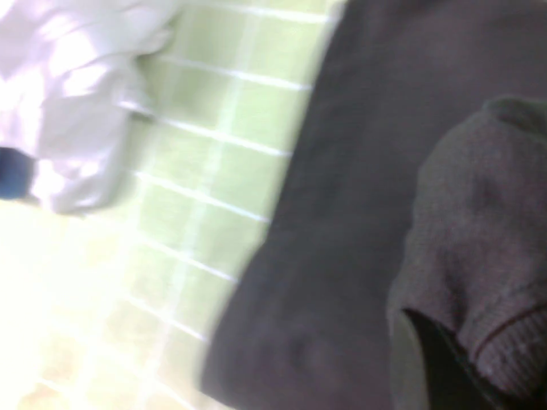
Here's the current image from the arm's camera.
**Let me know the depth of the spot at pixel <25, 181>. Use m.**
0.378 m

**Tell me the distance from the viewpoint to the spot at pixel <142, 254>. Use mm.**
324 mm

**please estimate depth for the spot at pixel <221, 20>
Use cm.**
31.8 cm

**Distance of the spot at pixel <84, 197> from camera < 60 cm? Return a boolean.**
True

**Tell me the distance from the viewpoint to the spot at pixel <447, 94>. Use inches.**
9.5 in

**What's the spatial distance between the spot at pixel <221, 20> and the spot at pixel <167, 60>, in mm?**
43 mm

